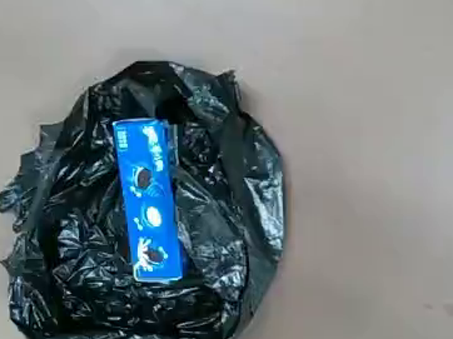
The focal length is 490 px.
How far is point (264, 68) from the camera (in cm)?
52.6
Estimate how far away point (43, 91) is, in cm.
55.0
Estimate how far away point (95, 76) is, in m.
0.541
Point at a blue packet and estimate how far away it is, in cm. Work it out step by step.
Location: (140, 138)
Edge pixels: (139, 119), (160, 282)
Apparent span = sqrt((160 - 139)^2 + (282 - 119)^2) = 164 px
Actual span: about 17.6 cm
Depth = focal length * actual span / apparent span = 490 * 17.6 / 164 = 52.6 cm
